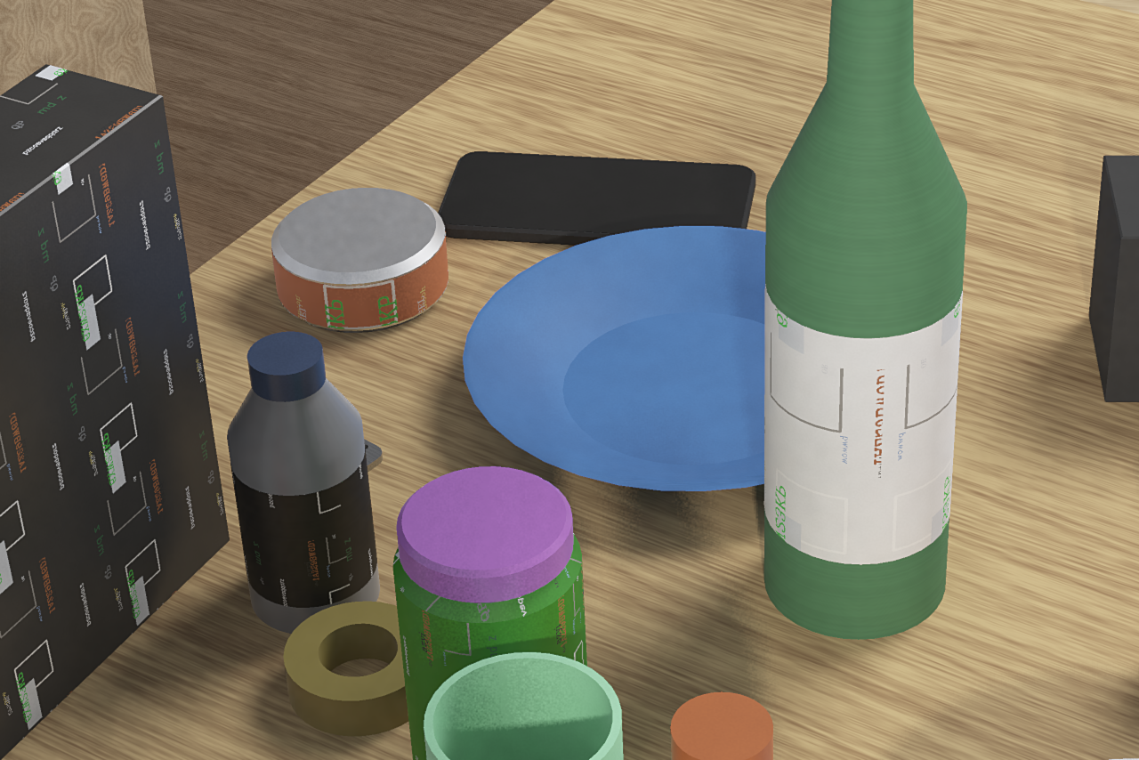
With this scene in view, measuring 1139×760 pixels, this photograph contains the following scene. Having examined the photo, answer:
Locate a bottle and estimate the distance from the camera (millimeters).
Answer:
(301,486), 1033 millimeters

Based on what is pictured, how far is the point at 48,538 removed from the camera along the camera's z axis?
1.012 metres

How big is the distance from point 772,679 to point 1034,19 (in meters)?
0.579

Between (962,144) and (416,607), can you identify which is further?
(962,144)

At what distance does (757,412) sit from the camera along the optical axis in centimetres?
118.4

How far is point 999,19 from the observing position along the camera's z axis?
1.487 m

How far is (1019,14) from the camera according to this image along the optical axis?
4.891 ft

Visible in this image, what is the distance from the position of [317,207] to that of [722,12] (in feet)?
1.099

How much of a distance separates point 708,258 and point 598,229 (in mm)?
70

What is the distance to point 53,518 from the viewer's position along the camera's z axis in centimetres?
101.2

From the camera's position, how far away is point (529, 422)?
116.8 cm

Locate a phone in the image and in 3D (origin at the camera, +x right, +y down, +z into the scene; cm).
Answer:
[588, 197], at (1.0, -9.4, 133.3)

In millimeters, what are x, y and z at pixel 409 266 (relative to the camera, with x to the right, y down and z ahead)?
(-76, -54, 1243)

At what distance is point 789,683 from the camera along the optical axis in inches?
41.05

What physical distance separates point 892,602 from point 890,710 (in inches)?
1.89

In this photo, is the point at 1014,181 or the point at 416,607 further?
the point at 1014,181

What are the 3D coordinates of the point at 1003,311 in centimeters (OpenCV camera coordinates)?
(20.8, -3.3, 124.9)

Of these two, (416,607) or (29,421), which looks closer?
(416,607)

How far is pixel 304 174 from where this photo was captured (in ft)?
8.849
